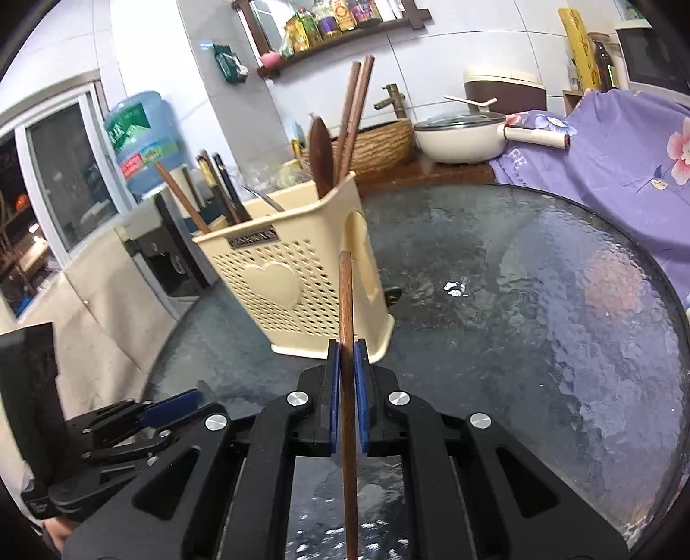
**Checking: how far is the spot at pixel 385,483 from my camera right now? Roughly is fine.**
0.14 m

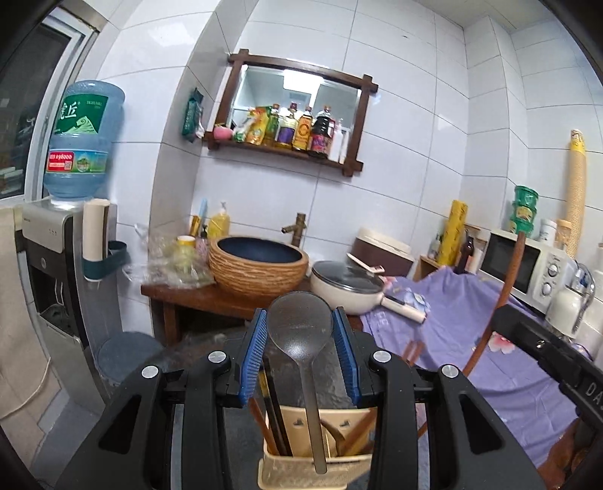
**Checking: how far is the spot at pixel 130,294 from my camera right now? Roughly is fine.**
0.73 m

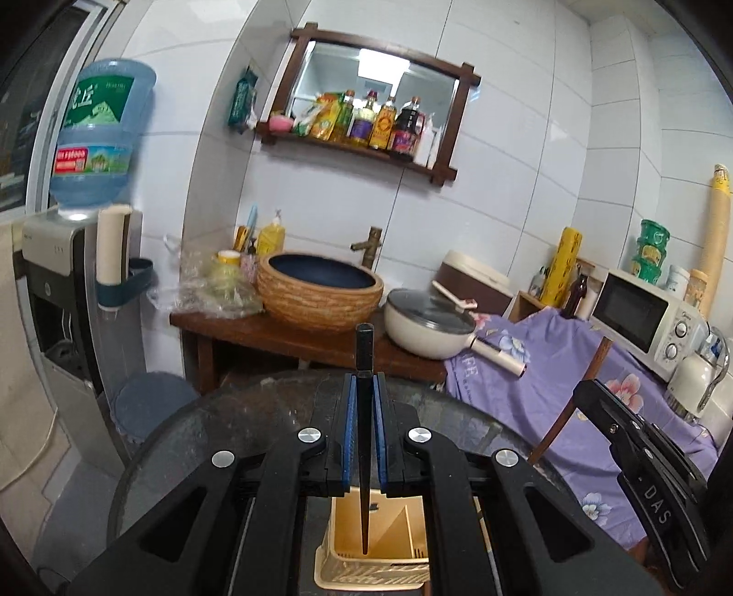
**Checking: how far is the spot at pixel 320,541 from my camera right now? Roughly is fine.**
0.26 m

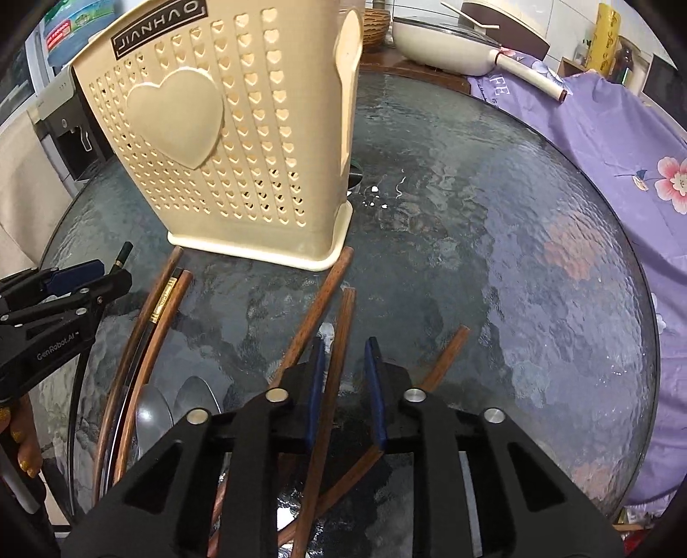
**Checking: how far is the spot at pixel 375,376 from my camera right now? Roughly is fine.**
0.09 m

